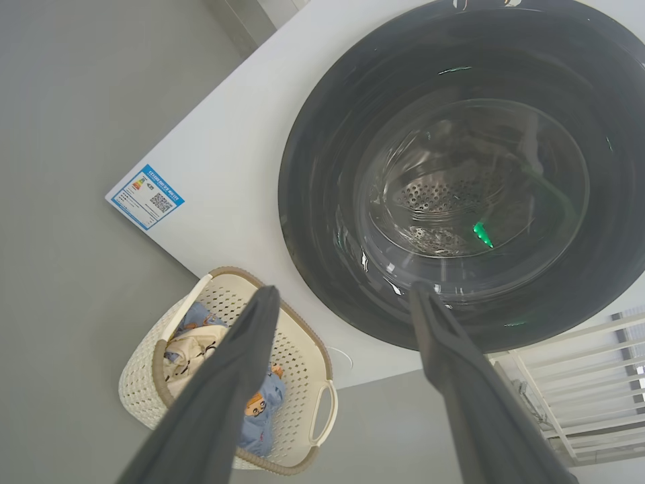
Looking at the white slatted rack at x=596, y=363 and point x=398, y=202, the one further back is the white slatted rack at x=596, y=363.
Point x=185, y=25 is at a depth of 913 mm.
Ranking point x=623, y=371 and point x=355, y=228 by depth, the farther comes out as point x=623, y=371.
